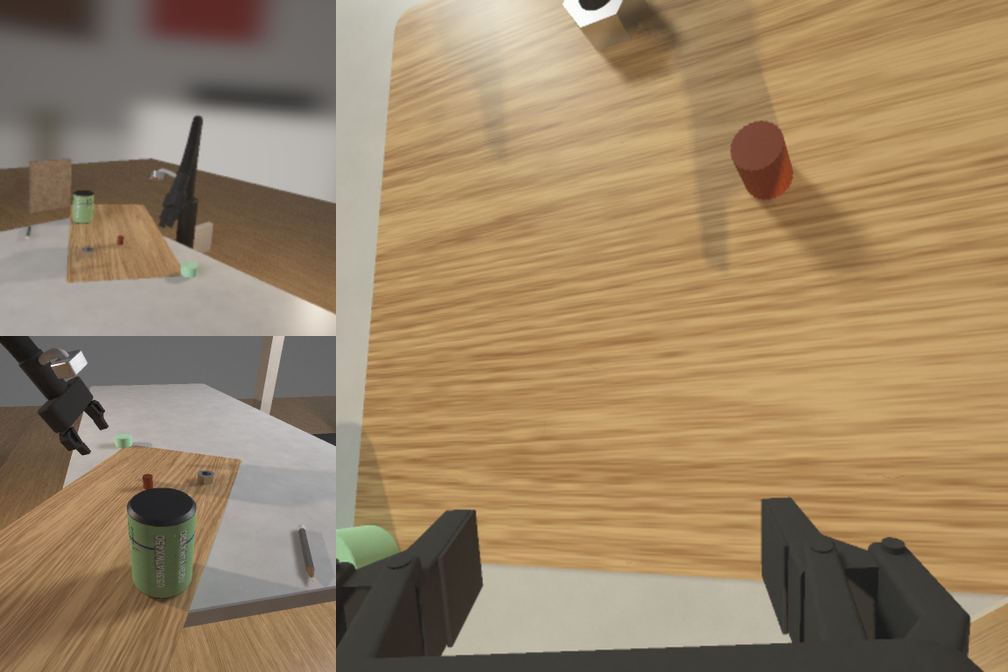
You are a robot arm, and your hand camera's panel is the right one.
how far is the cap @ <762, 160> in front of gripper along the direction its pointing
About 7.2 cm, forward only.
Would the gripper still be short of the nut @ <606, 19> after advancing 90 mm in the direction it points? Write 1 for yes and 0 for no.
1
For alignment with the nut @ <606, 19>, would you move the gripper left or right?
My answer: left.
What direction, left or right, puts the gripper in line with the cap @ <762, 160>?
Easy: right.
